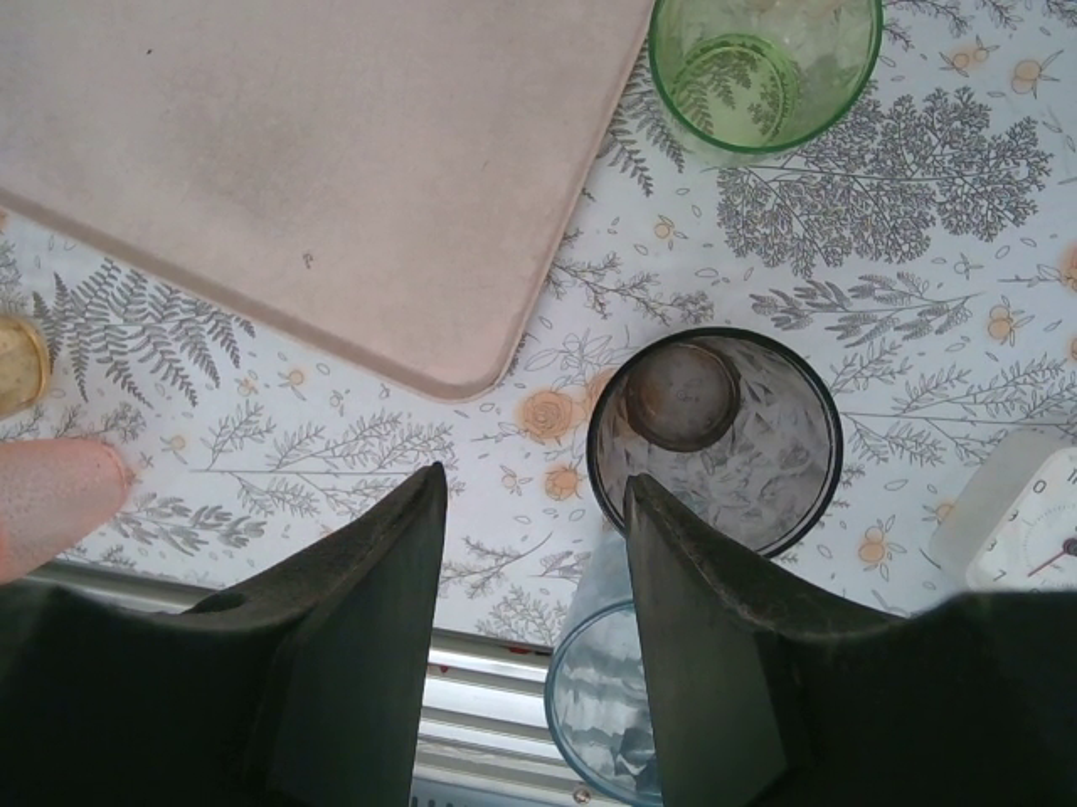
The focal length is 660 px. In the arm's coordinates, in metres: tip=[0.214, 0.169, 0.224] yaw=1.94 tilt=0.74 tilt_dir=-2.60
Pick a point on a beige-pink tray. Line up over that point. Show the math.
Beige-pink tray: at (354, 172)
Spot straight below the gripper: (601, 383)
Gap right in the image ≈ -0.133 m
Gap up in the image ≈ 0.113 m
Image right, in the arm's axes = (cos(yaw), sin(yaw)) = (cos(1.94), sin(1.94)) = (-0.361, 0.933)
Image up, in the arm's axes = (-sin(yaw), cos(yaw)) = (-0.933, -0.361)
Move = gap right · image right + gap up · image up = -0.133 · (-0.361, 0.933) + 0.113 · (-0.933, -0.361) = (-0.057, -0.165) m
Goal = tip + move = (0.214, 0.169) + (-0.057, -0.165) = (0.157, 0.004) m
Distance to move = √((-0.057)² + (-0.165)²) = 0.175 m
Lined up before the move (within 0.02 m)? 0.175 ≥ 0.02, so no
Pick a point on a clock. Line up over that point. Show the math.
Clock: at (1007, 537)
Spot straight below the gripper: (601, 383)
Gap right in the image ≈ 0.199 m
Gap up in the image ≈ -0.067 m
Image right, in the arm's axes = (cos(yaw), sin(yaw)) = (cos(1.94), sin(1.94)) = (-0.361, 0.933)
Image up, in the arm's axes = (-sin(yaw), cos(yaw)) = (-0.933, -0.361)
Move = gap right · image right + gap up · image up = 0.199 · (-0.361, 0.933) + (-0.067) · (-0.933, -0.361) = (-0.009, 0.210) m
Goal = tip + move = (0.214, 0.169) + (-0.009, 0.210) = (0.205, 0.379) m
Distance to move = √((-0.009)² + 0.210²) = 0.210 m
Lined up before the move (within 0.02 m)? 0.210 ≥ 0.02, so no
